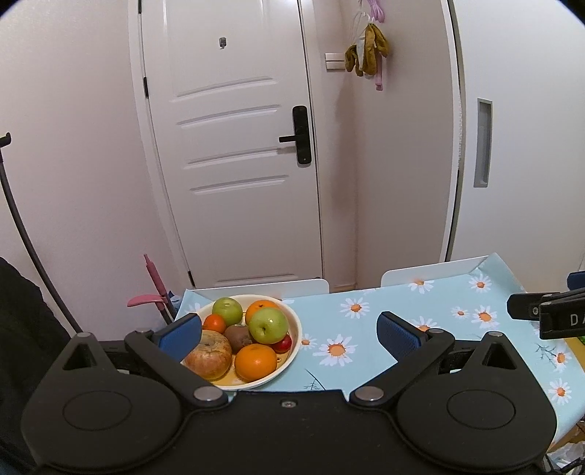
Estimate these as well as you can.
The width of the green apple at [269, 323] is 5.5 cm.
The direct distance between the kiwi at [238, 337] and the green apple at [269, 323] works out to 5.6 cm.
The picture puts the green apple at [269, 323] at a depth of 36.1 cm.
